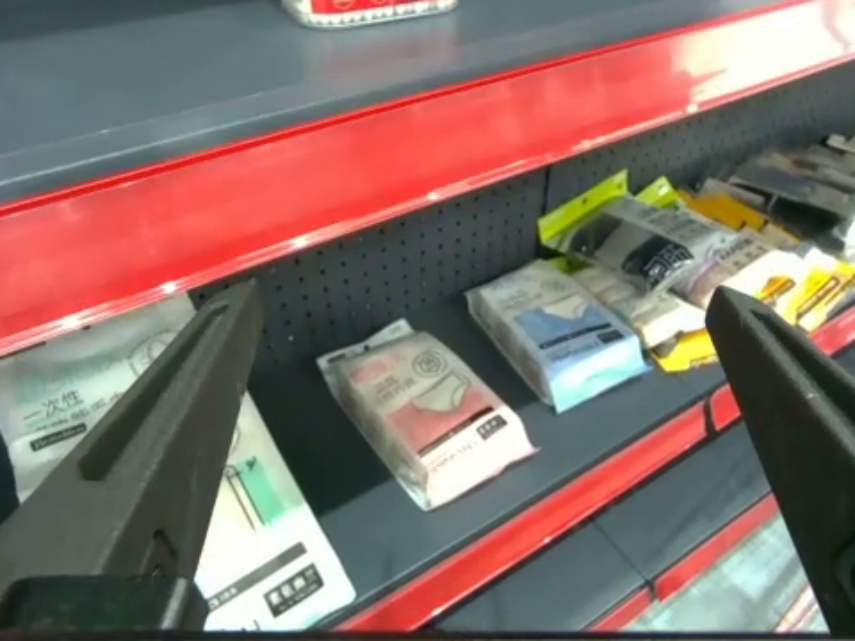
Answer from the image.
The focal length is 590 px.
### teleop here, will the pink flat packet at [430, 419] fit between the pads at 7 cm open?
no

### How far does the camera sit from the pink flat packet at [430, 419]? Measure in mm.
Around 581 mm.

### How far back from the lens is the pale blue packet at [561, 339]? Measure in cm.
That's 64.7 cm.

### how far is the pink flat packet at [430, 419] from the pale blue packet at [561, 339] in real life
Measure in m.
They're about 0.176 m apart.

